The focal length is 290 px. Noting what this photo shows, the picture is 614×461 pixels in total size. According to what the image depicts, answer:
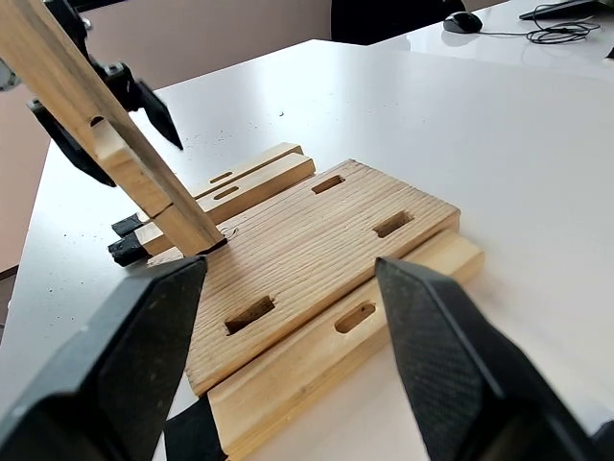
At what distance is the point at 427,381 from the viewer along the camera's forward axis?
7.0cm

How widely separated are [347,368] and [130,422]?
125 mm

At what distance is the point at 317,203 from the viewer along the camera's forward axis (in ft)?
0.864

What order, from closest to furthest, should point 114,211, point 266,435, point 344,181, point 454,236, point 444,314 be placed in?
point 444,314
point 266,435
point 454,236
point 344,181
point 114,211

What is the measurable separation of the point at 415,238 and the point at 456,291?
0.479 feet

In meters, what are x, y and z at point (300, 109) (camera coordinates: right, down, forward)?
(-0.003, -0.237, 0.500)

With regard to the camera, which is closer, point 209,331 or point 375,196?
point 209,331

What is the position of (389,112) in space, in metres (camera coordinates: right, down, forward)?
(0.127, -0.197, 0.427)

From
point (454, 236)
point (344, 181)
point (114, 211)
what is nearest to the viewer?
point (454, 236)

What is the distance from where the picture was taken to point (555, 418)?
0.146 feet

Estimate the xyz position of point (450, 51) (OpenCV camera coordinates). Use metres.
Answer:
(0.294, -0.389, 0.578)

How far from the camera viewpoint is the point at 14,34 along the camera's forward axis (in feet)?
0.440

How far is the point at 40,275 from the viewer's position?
300mm

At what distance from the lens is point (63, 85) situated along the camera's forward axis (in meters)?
0.153

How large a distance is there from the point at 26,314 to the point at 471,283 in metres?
0.376

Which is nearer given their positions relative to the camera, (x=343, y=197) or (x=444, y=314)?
(x=444, y=314)

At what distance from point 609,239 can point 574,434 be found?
0.254 m

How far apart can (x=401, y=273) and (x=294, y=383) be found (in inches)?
4.05

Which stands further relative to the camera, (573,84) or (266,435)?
(573,84)

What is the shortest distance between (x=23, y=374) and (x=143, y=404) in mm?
242

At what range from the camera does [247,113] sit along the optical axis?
1.716ft

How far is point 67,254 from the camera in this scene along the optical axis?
1.044 ft

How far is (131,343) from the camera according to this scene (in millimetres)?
62
